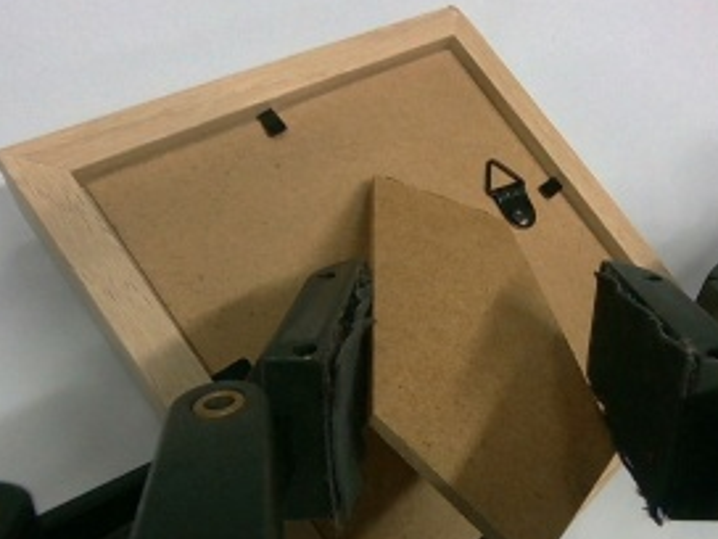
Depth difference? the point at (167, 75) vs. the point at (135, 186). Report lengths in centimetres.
The point at (167, 75) is farther by 4.5 cm.
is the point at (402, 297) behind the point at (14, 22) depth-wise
no
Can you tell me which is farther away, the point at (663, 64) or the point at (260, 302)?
The point at (663, 64) is the more distant one.
